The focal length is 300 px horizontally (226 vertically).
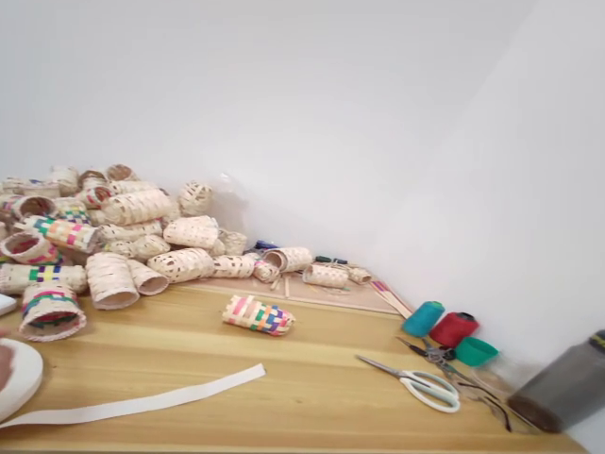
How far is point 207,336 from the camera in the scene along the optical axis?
0.429 meters

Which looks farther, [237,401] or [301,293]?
[301,293]

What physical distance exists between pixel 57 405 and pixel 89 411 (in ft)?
0.121

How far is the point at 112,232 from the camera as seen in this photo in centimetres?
55.0

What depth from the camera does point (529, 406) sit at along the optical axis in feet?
1.526

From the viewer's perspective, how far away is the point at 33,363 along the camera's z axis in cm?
25.6

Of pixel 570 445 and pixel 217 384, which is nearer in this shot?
pixel 217 384

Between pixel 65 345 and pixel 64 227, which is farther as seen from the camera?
pixel 64 227

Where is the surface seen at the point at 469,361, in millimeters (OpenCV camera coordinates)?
(329, 353, 581)

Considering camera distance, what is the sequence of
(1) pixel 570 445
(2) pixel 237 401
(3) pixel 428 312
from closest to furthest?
1. (2) pixel 237 401
2. (1) pixel 570 445
3. (3) pixel 428 312

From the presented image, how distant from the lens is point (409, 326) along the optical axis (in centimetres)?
66.4

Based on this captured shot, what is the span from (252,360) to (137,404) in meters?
0.176

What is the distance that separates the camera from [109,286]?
1.306 ft

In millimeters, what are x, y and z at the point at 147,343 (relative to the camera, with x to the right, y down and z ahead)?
(-223, 221, 375)

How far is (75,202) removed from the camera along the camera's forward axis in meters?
0.540

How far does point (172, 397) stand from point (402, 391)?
0.343 metres

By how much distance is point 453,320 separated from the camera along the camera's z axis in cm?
64.7

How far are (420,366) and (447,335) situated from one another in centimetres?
16.3

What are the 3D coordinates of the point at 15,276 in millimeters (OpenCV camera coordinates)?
(-415, 91, 374)

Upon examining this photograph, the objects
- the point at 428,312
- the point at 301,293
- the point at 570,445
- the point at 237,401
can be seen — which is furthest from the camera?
the point at 301,293

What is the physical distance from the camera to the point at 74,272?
1.399ft

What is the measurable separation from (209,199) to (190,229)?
237 millimetres

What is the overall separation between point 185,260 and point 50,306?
0.257m
